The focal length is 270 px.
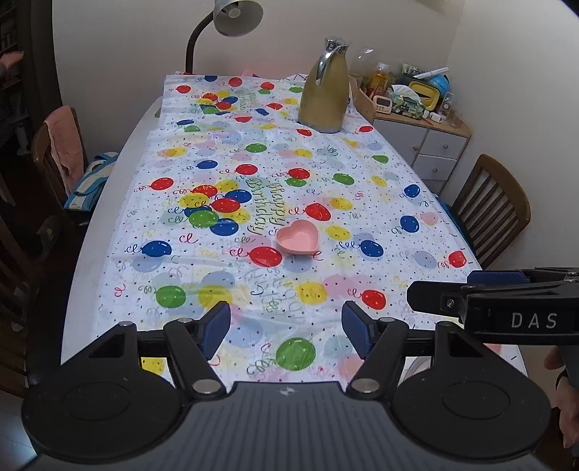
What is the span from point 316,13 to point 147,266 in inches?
42.25

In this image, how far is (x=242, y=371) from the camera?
0.30m

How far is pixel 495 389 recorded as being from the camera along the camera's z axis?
0.151 feet

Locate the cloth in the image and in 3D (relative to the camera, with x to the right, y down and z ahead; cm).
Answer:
(224, 152), at (-14.4, -20.8, 60.2)

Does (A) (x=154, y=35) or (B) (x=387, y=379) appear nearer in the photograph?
(B) (x=387, y=379)

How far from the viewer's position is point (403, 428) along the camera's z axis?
4.3 cm

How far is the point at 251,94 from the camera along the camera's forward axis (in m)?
0.81

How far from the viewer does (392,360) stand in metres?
0.07

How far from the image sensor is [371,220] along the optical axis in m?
0.51

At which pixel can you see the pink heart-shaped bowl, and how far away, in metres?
(297,236), 0.457 metres

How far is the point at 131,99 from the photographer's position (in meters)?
0.87

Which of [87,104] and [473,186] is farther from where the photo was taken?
[473,186]

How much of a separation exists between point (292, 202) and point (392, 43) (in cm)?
102.8

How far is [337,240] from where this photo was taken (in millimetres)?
467

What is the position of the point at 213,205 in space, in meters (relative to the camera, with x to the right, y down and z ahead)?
(-0.134, -0.066, 0.482)

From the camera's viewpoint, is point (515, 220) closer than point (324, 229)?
No

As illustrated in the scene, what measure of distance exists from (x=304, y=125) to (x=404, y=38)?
0.78 metres

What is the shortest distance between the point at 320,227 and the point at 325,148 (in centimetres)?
29.1

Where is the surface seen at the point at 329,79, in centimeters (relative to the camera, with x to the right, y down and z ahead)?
(11.5, -43.1, 62.4)
